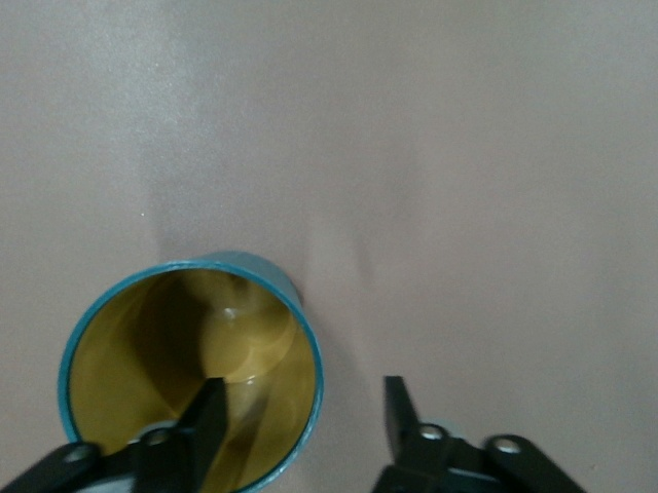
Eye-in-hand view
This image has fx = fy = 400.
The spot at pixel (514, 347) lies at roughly 23.2 centimeters from the camera.
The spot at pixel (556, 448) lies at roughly 23.6 centimeters from the camera.
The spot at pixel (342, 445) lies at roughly 22.1 centimeters from the camera.
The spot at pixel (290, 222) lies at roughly 21.3 centimeters from the camera.
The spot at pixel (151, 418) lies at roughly 15.0 centimeters from the camera.
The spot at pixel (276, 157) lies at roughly 21.1 centimeters from the camera.
